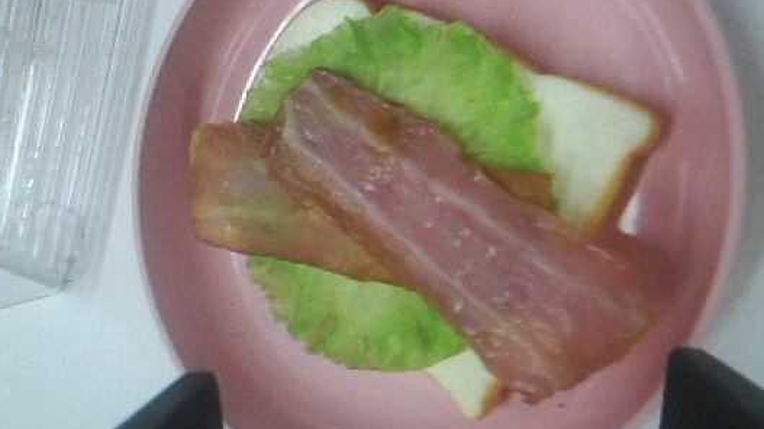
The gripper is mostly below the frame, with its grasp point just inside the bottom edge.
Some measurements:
Q1. Would you say the bacon strip at (548, 305) is less than 42 mm from the gripper's fingertips? Return a boolean.
A1. False

